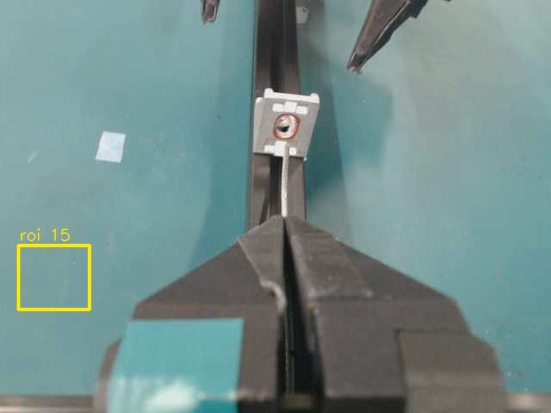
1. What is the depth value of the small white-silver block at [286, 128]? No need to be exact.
199 millimeters.
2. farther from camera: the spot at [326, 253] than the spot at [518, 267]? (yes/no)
No.
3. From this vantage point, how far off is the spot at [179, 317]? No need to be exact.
77 millimeters.
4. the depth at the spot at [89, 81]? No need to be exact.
272 millimeters.
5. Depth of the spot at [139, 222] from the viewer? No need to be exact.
224 millimeters.
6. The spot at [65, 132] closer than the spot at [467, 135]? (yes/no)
Yes.
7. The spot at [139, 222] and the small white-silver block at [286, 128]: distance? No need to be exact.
72 millimeters.
